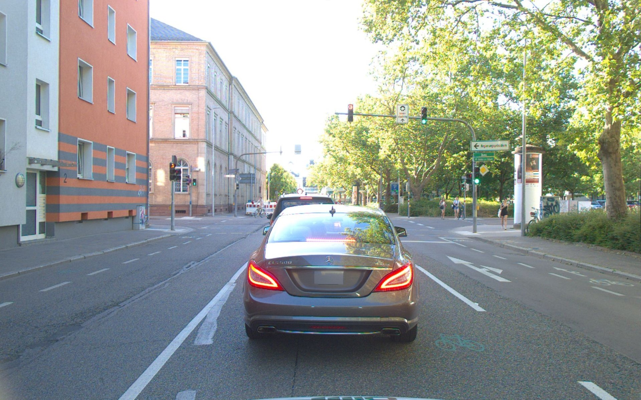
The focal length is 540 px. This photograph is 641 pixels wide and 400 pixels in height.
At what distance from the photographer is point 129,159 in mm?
25264

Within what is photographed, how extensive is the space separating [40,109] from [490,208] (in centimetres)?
3926

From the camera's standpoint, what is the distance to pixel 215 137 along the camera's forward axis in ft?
162

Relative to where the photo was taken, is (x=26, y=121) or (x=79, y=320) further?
(x=26, y=121)

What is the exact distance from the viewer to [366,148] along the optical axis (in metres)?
67.1

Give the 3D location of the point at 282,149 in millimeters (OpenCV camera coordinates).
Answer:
(-3886, -3998, 48191)

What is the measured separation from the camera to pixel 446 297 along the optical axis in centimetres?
854

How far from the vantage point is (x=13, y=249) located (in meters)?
15.0

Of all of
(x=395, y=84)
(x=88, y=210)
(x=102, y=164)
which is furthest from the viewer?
(x=395, y=84)

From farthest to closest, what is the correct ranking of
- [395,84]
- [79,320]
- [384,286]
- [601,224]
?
[395,84] > [601,224] > [79,320] > [384,286]

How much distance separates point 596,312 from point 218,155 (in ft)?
147

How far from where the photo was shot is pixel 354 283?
5.05 metres

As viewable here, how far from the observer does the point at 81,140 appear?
766 inches

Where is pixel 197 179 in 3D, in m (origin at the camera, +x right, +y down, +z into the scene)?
(-10.48, -1.32, 44.07)

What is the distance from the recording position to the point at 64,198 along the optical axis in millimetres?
18111

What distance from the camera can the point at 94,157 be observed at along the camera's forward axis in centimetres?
2056

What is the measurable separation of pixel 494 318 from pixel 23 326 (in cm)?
606

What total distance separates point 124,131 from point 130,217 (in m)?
3.95

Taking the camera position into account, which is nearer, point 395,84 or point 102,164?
point 102,164

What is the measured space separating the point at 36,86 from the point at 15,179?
9.88ft

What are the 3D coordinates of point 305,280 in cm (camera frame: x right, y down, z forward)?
(-18, 71, 481)

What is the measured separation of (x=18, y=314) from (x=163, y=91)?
128 feet

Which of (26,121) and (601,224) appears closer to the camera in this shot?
(26,121)
